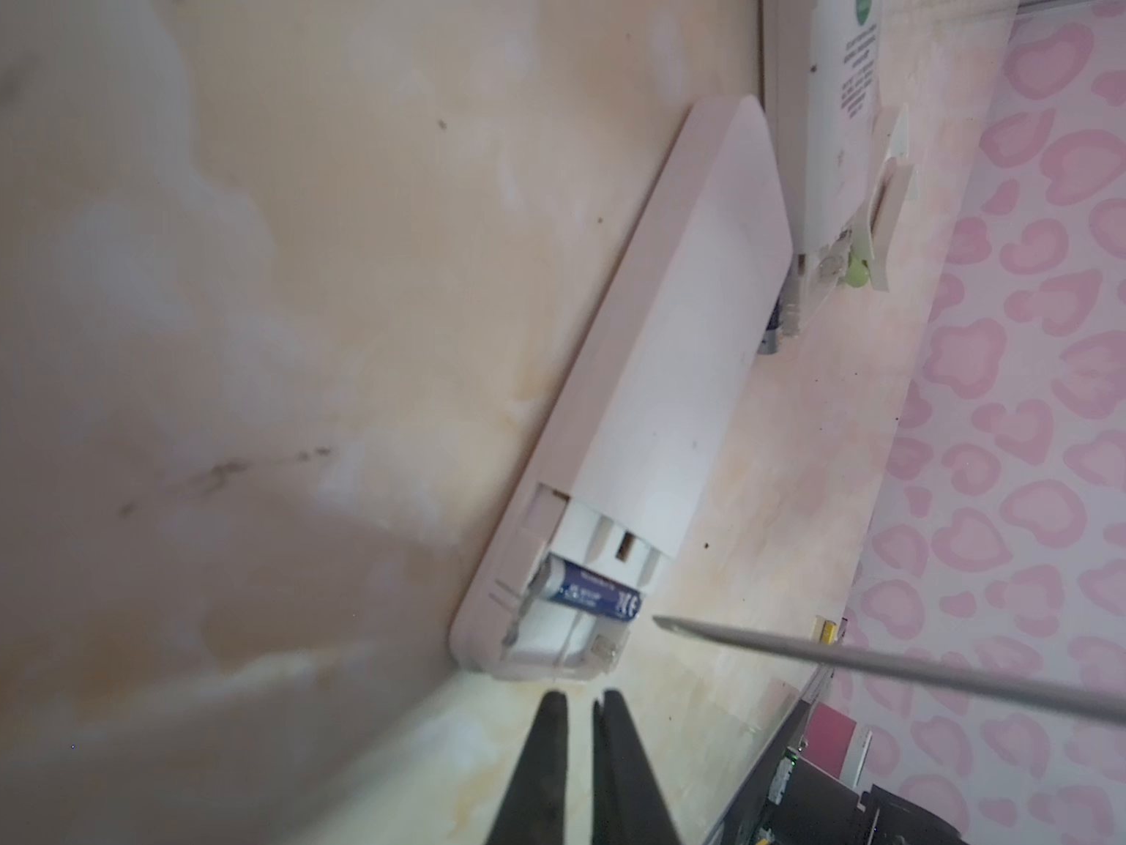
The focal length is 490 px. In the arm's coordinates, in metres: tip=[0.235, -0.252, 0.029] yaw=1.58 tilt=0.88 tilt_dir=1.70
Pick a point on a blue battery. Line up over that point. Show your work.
Blue battery: pixel (581, 590)
Going straight down, the gripper lands at: (524, 685)
Gap right in the image ~ 0.012 m
Gap up in the image ~ 0.018 m
Image right, in the arm's axes = (cos(yaw), sin(yaw)) = (cos(1.58), sin(1.58)) = (-0.009, 1.000)
Image up, in the arm's axes = (-sin(yaw), cos(yaw)) = (-1.000, -0.009)
Move = gap right * image right + gap up * image up = 0.012 * (-0.009, 1.000) + 0.018 * (-1.000, -0.009) = (-0.018, 0.012) m
Goal = tip + move = (0.235, -0.252) + (-0.018, 0.012) = (0.217, -0.240) m
Distance to move = sqrt((-0.018)**2 + 0.012**2) = 0.022 m
Already lined up (within 0.02 m)? 0.022 >= 0.02, so no
